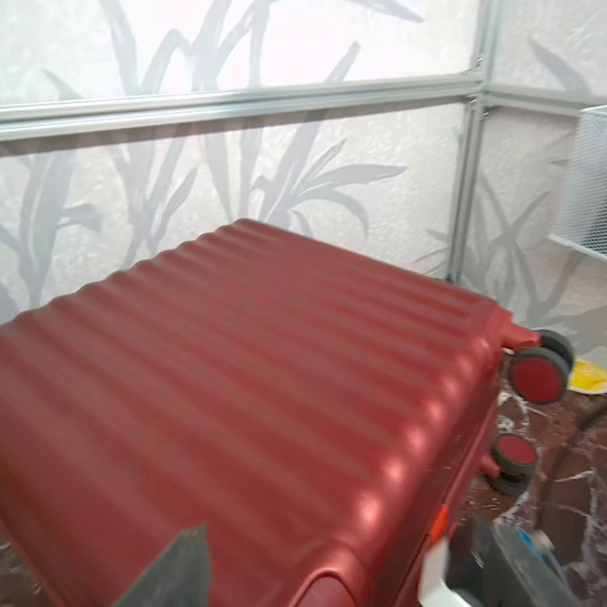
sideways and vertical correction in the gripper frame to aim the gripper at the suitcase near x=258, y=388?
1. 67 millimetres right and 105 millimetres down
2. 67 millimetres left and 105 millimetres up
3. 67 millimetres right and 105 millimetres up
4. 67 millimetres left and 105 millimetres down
4
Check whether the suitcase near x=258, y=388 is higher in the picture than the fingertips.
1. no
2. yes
2
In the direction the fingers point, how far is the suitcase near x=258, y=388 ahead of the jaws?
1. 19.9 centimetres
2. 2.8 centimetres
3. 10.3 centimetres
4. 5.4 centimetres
1
